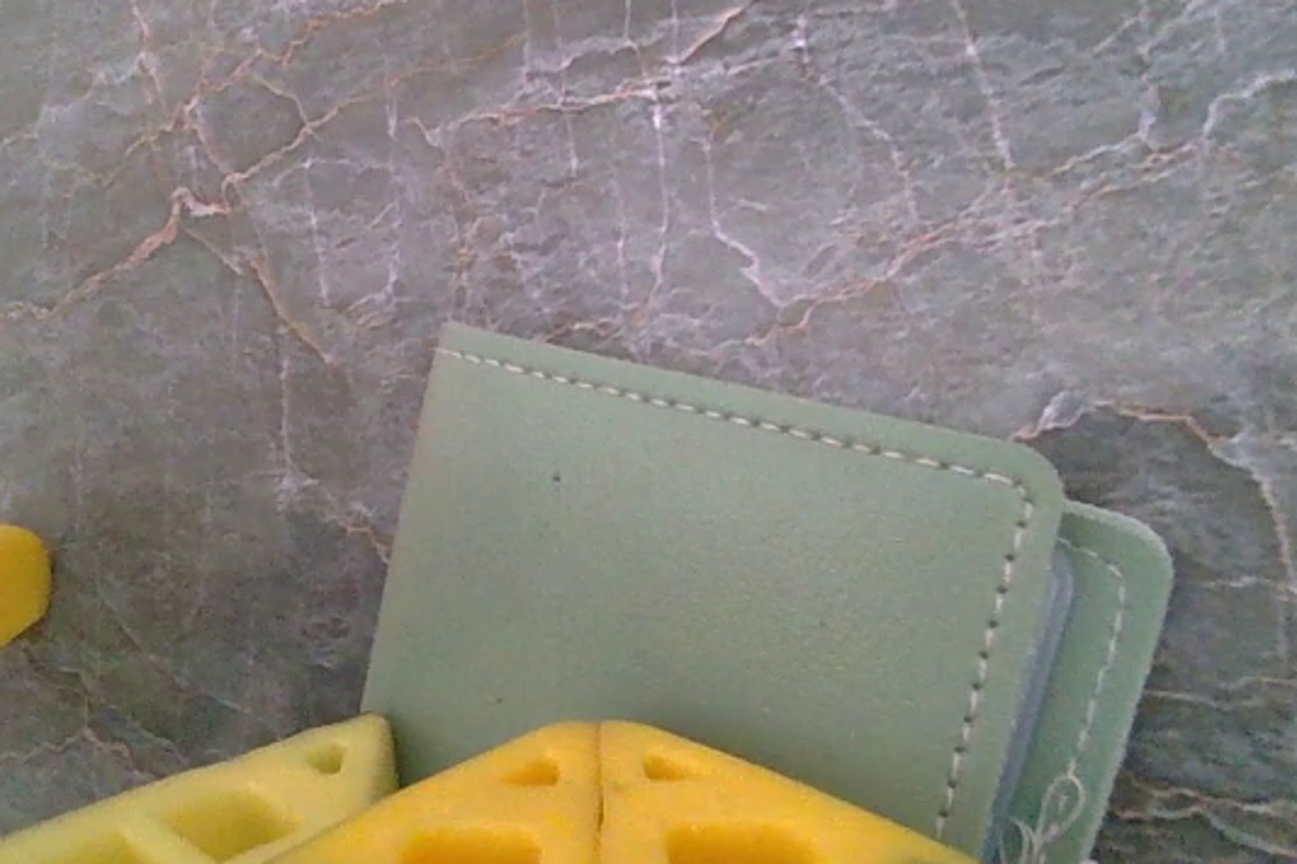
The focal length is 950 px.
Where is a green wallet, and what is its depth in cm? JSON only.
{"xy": [872, 604], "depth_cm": 7.9}
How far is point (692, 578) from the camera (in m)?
0.09
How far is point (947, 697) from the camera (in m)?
0.08
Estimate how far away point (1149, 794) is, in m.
0.08
